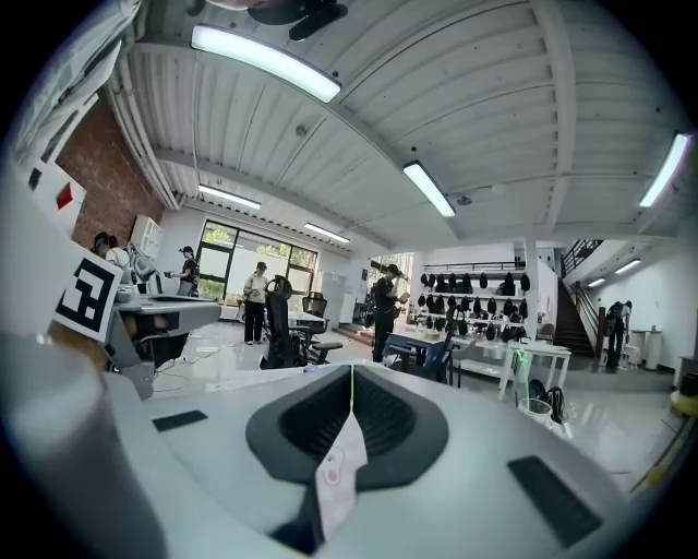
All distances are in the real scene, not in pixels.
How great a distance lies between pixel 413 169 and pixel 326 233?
7.975 feet

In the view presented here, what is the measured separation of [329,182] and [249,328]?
2.877m

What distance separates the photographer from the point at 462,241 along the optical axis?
3.225 metres

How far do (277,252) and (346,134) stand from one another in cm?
375.6

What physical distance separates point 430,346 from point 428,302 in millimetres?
1348

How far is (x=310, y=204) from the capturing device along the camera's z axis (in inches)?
118.66

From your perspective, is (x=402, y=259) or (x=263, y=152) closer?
(x=263, y=152)

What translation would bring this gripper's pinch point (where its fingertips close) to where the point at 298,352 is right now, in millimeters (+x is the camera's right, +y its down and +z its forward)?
(-410, 467, 1101)

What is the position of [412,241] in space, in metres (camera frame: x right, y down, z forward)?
(1.629, -1.165, 4.143)

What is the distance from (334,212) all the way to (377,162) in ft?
5.451

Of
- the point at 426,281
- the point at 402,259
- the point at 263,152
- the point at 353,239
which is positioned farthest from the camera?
the point at 402,259

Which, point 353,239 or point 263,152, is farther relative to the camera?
point 353,239

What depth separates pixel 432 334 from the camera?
2.198 metres

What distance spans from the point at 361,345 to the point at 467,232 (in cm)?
367.0

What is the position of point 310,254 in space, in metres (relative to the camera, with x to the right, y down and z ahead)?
(-1.303, -0.973, 5.073)

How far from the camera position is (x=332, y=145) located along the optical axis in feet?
5.515

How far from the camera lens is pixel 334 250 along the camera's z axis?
17.079 ft

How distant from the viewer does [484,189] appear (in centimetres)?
170.2

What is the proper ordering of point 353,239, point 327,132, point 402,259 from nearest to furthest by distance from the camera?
point 327,132 → point 353,239 → point 402,259

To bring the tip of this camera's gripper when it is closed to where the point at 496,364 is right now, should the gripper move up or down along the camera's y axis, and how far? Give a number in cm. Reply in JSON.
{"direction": "down", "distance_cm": 142.2}

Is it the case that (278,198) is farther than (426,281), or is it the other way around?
(426,281)

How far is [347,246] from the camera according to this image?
5.183 meters

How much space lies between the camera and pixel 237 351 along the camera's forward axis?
7.316 feet

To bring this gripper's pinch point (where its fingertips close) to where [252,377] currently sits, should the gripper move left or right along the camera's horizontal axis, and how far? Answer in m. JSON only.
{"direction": "left", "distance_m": 0.300}

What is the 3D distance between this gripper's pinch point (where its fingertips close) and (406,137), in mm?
2225

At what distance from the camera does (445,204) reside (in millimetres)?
1946

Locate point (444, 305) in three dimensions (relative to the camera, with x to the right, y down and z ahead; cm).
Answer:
(177.0, 37.0, 288.3)
